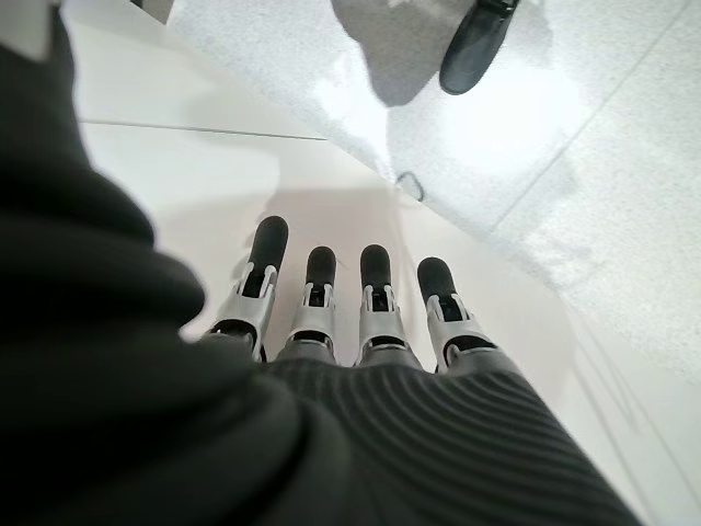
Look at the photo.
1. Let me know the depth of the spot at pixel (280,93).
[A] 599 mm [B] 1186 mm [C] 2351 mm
[A]
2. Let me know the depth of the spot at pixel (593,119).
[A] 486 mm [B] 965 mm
[A]
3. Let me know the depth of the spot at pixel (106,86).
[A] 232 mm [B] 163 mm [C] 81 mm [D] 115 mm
[A]
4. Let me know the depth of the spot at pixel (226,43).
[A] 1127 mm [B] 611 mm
[B]
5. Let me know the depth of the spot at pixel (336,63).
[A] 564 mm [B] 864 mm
[A]
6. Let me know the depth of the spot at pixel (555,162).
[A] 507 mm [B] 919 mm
[A]
